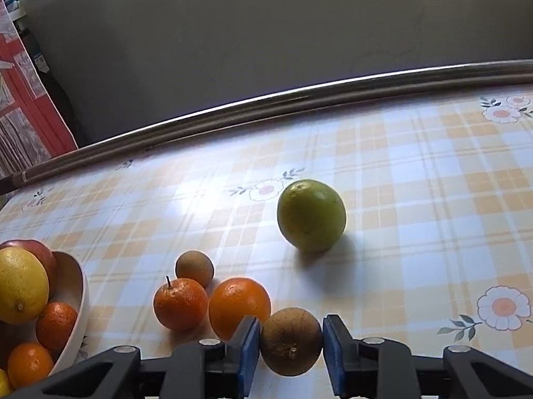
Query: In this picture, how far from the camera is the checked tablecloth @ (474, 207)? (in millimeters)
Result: 251
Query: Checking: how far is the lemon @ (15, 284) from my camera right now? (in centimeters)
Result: 21.9
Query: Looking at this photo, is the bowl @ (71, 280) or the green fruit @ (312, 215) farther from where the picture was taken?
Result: bowl
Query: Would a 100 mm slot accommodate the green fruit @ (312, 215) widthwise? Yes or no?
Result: Yes
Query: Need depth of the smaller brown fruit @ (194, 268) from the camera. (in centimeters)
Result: 25.9
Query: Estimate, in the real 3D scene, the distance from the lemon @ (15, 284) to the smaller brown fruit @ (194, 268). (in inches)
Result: 5.2
